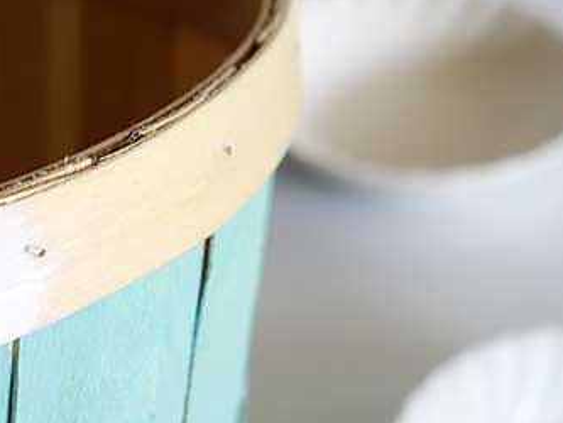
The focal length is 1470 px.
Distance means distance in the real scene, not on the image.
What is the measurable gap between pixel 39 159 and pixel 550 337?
27 centimetres

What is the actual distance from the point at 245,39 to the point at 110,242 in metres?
0.10

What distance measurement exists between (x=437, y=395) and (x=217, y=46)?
253 mm

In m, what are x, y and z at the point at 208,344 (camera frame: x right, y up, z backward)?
(-0.02, -0.04, -0.44)

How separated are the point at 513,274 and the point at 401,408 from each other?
0.17 m

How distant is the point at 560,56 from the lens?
0.95m

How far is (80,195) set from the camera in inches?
13.9

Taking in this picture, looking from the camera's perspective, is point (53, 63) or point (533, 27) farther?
point (533, 27)

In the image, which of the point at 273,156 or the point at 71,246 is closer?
the point at 71,246

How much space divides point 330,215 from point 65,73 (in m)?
0.32

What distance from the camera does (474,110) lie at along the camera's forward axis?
966 mm

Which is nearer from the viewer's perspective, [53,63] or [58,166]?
[58,166]

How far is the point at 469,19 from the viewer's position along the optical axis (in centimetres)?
100

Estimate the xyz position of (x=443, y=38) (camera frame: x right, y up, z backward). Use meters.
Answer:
(0.11, 0.12, -1.00)

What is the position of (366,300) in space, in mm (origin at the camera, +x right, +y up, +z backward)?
(47, -50, -825)

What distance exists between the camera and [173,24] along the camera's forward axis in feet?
1.78

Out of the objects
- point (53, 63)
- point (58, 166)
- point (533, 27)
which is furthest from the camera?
point (533, 27)

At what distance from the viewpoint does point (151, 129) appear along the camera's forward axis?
0.37m

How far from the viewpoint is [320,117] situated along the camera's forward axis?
37.7 inches

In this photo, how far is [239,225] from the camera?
434 mm

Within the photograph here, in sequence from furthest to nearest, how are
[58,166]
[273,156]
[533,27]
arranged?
[533,27] > [273,156] > [58,166]

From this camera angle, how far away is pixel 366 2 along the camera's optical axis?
99cm

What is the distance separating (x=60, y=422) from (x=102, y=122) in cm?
22
